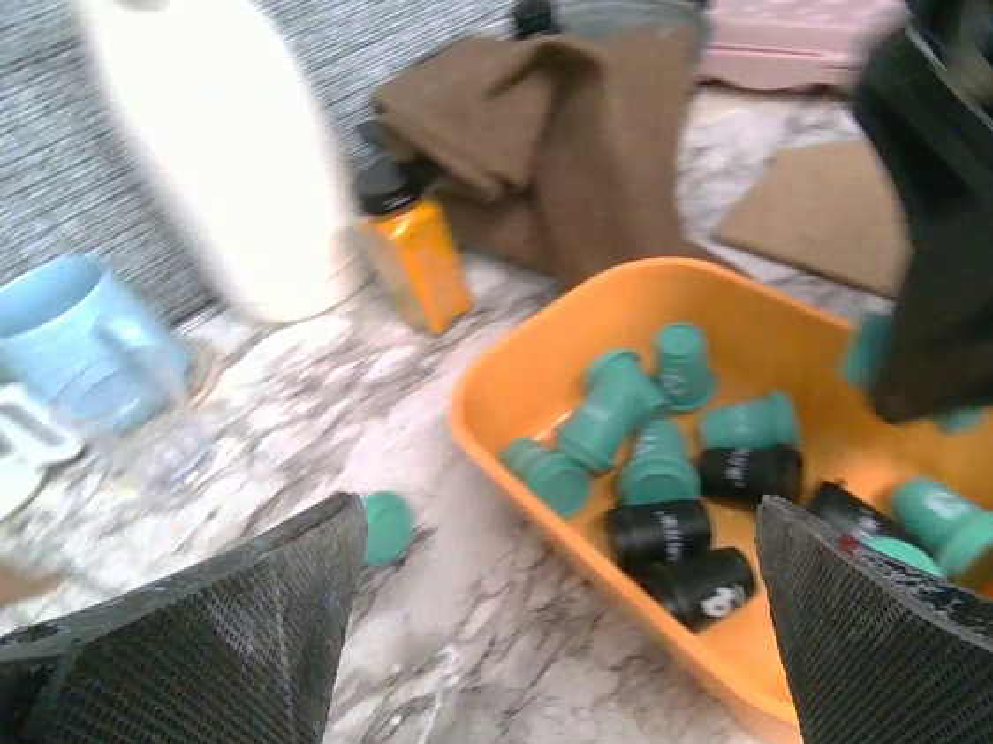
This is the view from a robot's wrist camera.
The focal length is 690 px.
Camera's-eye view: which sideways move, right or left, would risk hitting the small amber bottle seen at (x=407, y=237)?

left

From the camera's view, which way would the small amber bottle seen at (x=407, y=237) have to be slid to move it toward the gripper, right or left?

right

